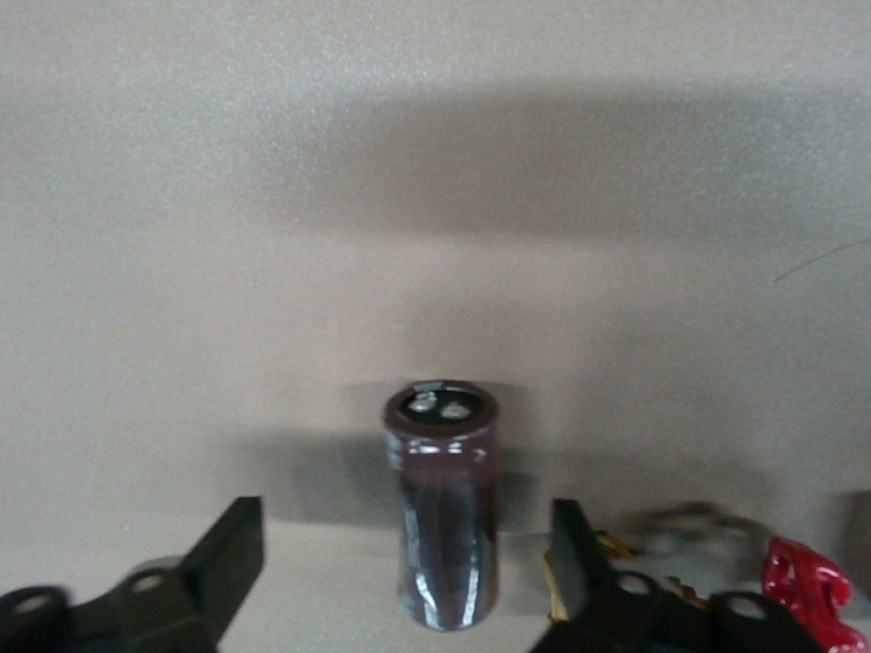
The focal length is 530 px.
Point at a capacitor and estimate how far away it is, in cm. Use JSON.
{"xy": [442, 510], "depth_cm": 13.1}
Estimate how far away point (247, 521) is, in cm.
14.0
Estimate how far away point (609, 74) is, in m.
0.120
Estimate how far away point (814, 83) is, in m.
0.117
